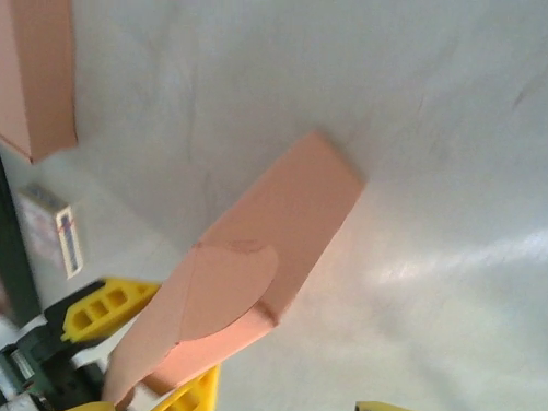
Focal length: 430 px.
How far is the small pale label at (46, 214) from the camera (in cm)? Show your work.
Real size ≈ 8.9 cm
Opposite edges: (39, 184), (58, 266)
Size in pixels = sqrt((58 - 39)^2 + (266 - 184)^2) = 84 px
Depth = focal length * real size / size in pixels = 430 * 8.9 / 84 = 45.6 cm
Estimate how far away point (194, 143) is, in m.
0.275
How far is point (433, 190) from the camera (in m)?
0.200
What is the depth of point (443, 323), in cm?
23.5
